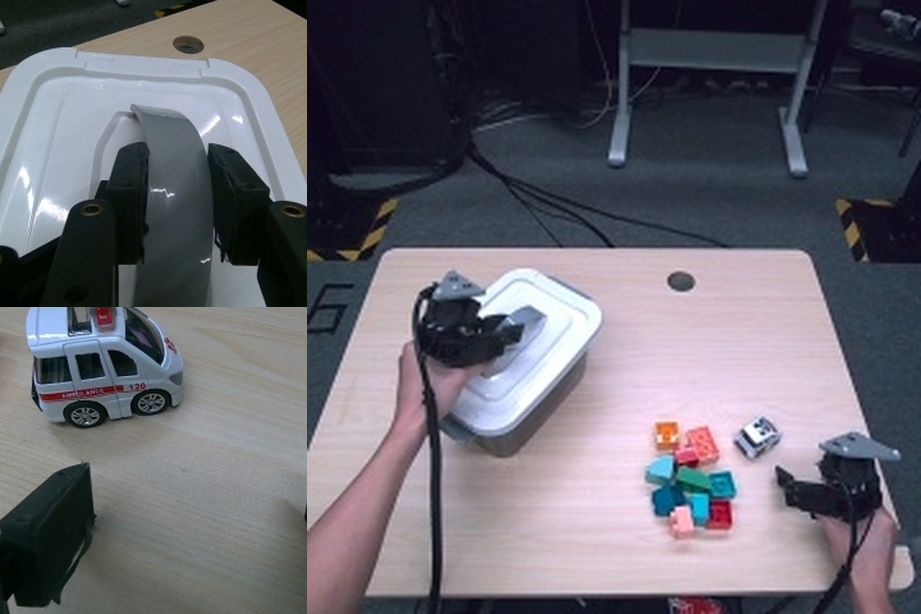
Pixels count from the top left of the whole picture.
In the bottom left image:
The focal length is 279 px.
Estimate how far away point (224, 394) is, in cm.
13.3
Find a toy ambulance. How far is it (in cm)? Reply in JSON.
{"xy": [104, 361], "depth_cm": 10.0}
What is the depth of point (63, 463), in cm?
11.5
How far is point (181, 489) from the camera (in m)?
0.109
